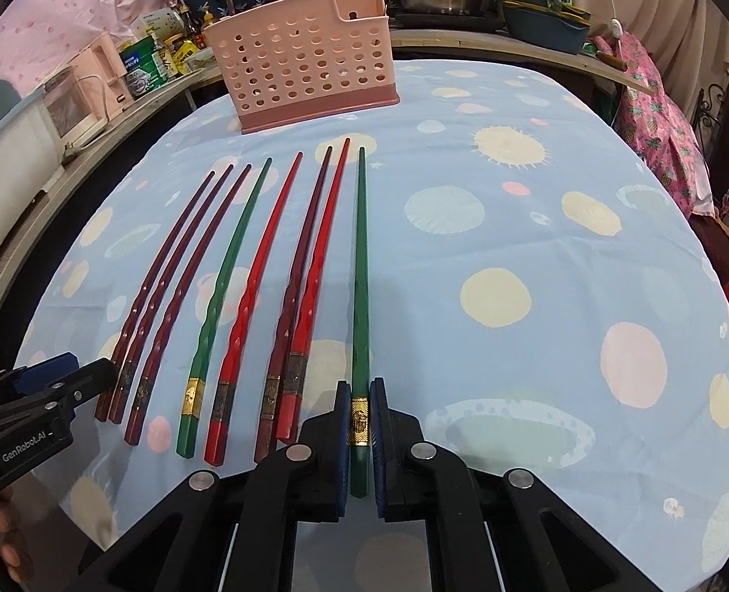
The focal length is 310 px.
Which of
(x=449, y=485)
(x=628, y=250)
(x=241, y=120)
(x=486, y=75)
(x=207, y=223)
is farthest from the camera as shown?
(x=486, y=75)

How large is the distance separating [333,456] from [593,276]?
159 mm

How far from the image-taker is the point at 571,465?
0.304 feet

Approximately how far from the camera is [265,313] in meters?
0.16

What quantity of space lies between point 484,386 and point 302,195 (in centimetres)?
17.2

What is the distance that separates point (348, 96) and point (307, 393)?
0.30m

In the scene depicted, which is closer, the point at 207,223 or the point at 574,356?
the point at 574,356

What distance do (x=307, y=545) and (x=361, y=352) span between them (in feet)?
0.28

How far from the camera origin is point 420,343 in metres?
0.14

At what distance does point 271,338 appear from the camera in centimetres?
15.0

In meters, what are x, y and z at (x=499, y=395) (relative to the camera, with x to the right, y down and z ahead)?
(0.056, 0.041, 0.117)

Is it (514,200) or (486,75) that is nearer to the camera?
(514,200)

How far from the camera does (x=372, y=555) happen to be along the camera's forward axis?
8.7 centimetres

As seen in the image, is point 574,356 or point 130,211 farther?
point 130,211

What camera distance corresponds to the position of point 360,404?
12.2 cm

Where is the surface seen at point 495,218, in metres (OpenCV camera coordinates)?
(0.079, -0.047, 0.175)

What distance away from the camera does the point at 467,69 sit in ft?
1.26

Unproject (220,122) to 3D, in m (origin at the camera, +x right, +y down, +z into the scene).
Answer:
(-0.207, -0.257, 0.373)

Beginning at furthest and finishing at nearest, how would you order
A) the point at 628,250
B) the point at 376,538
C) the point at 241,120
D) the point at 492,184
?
the point at 241,120, the point at 492,184, the point at 628,250, the point at 376,538

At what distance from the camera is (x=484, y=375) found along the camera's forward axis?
123mm

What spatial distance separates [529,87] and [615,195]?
0.27 m

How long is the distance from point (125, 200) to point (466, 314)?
15.68 inches

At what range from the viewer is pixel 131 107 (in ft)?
1.63
